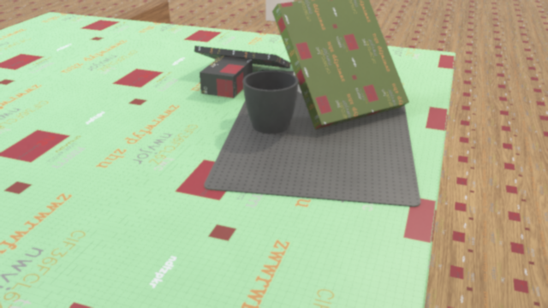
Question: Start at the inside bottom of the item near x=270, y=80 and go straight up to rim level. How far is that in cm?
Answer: 6.7 centimetres

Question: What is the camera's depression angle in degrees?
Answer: 30°

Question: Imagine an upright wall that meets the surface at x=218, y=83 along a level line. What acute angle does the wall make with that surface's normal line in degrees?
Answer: 90°

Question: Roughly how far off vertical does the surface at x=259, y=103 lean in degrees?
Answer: 6°

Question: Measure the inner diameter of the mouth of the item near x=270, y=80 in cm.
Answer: 7.3 centimetres

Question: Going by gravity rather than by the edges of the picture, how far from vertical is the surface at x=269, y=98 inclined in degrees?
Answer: 3°

